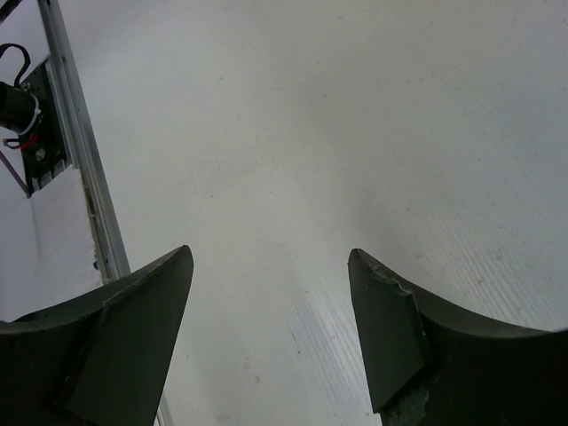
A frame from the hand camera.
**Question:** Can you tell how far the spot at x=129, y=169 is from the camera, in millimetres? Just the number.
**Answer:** 445

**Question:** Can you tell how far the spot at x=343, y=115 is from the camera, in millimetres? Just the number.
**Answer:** 336

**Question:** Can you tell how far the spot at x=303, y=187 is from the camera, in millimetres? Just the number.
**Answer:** 337

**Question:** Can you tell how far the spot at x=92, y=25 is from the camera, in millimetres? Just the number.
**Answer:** 551

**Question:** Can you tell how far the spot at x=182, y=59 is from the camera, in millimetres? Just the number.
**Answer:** 448

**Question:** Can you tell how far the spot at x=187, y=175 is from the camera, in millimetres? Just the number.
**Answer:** 402

